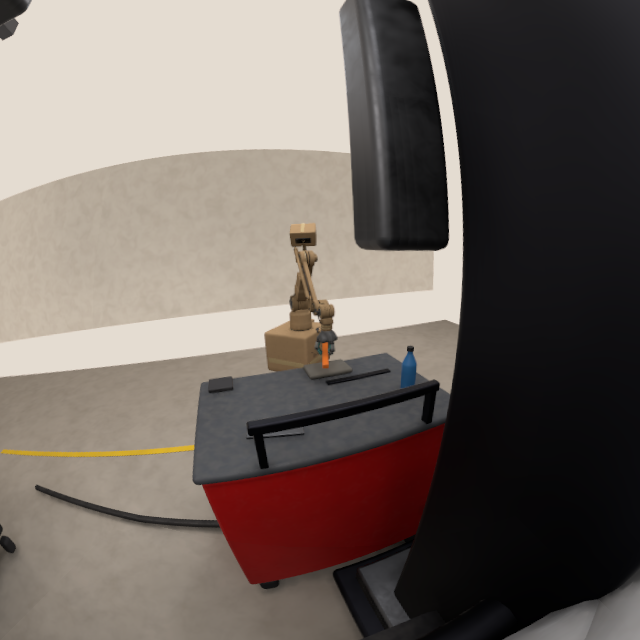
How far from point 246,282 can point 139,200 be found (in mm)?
3936

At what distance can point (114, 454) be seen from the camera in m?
2.087

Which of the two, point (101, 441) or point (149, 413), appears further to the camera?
point (149, 413)

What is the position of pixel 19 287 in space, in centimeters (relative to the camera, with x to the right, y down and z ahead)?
(-931.5, -100.7, 545.5)

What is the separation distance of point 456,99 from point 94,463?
335.5 cm

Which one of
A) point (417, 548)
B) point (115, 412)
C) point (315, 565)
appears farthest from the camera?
point (115, 412)

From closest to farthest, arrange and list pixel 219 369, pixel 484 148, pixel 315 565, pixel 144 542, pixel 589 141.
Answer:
pixel 589 141 → pixel 484 148 → pixel 315 565 → pixel 144 542 → pixel 219 369

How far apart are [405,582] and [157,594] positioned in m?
1.377

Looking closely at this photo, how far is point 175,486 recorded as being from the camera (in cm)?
184.9

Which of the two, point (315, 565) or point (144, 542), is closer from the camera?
point (315, 565)

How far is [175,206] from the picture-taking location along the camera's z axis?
22.245ft

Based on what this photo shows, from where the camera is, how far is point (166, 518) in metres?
1.472

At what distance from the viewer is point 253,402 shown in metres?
1.260

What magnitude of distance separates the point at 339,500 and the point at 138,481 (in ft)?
6.226

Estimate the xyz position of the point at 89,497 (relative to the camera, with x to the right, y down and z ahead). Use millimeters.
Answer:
(-1885, 1452, 1513)

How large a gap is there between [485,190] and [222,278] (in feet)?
25.953

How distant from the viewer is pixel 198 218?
23.213 feet

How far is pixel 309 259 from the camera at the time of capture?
5.457 feet

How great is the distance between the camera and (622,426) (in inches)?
8.68

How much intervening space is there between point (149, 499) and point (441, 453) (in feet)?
7.180

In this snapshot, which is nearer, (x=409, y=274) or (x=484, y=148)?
(x=484, y=148)

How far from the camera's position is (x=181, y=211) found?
22.543 ft

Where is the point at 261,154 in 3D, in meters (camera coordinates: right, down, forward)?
(-1.653, -4.675, 7.155)
